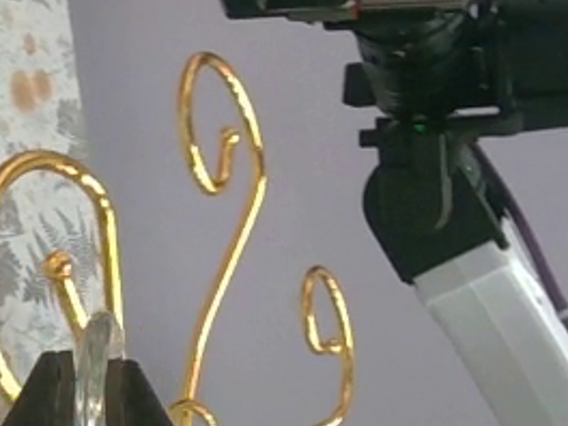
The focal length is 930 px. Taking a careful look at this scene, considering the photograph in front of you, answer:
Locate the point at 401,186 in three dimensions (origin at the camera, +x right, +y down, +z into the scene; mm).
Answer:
(58, -14, 506)

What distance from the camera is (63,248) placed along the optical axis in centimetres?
84.4

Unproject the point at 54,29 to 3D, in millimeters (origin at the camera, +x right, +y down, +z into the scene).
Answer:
(-228, -183, 899)

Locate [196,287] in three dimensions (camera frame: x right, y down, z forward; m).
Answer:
(-0.095, 0.079, 0.978)

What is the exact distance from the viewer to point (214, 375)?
97.3 cm

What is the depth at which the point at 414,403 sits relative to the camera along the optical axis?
3.000 feet

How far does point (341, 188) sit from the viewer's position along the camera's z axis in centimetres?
93.8

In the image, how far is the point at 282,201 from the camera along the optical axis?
954mm

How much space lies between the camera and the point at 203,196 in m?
0.977

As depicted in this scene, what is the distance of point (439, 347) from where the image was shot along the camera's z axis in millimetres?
907

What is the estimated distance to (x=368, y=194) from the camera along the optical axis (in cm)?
51.6

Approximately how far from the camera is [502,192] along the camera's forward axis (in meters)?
0.532
